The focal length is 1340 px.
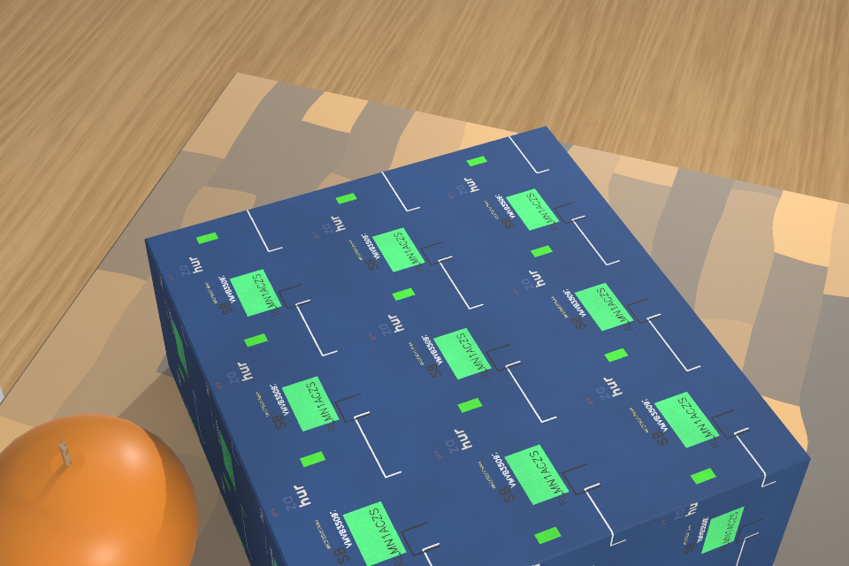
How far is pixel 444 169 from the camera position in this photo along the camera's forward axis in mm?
558

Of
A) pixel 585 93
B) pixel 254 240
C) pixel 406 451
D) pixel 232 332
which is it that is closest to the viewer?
pixel 406 451

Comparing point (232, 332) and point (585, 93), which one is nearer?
point (232, 332)

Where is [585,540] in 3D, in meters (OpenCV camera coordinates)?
(0.052, 0.083, 0.432)

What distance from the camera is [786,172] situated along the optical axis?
5.896 ft

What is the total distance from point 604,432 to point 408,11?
1.66 metres

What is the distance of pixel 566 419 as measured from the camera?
467 mm

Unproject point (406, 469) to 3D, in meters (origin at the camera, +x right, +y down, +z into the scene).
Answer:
(-0.006, 0.062, 0.451)

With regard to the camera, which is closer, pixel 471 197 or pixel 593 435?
pixel 593 435

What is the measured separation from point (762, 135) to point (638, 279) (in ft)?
4.61

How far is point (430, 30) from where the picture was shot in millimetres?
2016

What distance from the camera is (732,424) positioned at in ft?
1.53

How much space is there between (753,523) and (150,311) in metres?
0.28

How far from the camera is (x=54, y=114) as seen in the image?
1867 mm

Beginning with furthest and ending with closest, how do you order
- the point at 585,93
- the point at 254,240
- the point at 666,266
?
the point at 585,93 → the point at 666,266 → the point at 254,240

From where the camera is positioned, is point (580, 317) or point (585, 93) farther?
point (585, 93)

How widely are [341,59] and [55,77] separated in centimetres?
41.1

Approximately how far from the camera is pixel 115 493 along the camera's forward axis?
452 mm

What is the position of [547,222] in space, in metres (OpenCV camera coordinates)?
(0.049, -0.024, 0.536)

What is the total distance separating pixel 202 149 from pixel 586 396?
29.2 cm

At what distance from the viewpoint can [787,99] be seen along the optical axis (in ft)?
6.26

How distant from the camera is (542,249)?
0.53 meters
